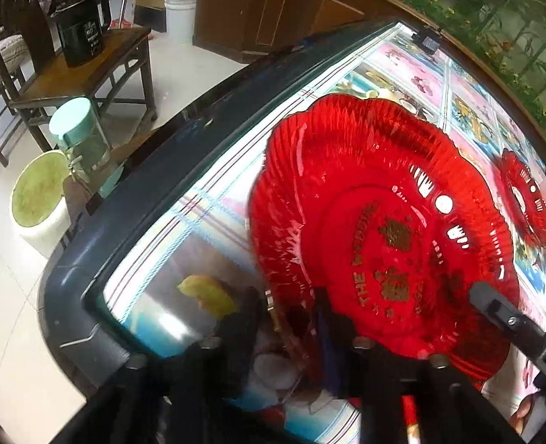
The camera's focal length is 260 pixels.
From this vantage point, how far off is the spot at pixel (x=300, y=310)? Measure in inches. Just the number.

4.8

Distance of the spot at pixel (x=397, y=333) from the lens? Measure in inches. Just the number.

5.1

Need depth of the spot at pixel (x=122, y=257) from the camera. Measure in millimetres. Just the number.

118

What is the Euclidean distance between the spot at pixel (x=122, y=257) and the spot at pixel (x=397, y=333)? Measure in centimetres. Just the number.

16.3

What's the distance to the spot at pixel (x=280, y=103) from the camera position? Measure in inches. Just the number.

7.5

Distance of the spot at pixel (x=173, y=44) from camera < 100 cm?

No

